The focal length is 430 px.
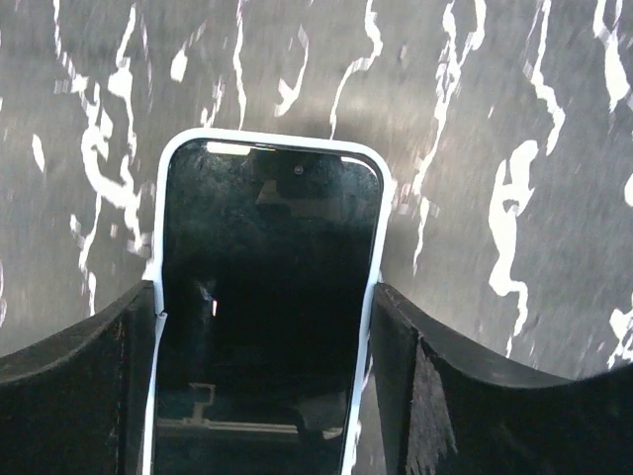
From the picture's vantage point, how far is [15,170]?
0.15 metres

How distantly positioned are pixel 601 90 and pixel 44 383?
177mm

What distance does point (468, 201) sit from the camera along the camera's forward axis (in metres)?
0.15

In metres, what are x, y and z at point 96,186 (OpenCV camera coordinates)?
(-0.079, -0.018, 0.149)

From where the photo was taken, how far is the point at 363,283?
142 mm

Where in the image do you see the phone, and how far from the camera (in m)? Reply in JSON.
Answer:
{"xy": [267, 228], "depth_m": 0.135}

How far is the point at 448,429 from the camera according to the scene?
2.80 inches

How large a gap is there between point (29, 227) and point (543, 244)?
186 millimetres

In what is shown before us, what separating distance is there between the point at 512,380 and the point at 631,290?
0.13 m

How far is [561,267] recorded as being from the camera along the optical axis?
0.16 m

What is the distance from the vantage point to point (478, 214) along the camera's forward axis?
0.15 m

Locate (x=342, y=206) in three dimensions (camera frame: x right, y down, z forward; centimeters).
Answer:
(0.8, -1.0, 13.5)

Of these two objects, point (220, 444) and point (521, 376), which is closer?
point (521, 376)

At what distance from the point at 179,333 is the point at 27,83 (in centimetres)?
10.2

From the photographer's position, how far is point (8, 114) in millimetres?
144

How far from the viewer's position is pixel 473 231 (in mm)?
155

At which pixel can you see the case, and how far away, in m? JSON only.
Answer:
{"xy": [272, 137], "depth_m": 0.137}

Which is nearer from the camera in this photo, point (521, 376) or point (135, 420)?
point (521, 376)

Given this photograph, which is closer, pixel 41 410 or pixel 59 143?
pixel 41 410
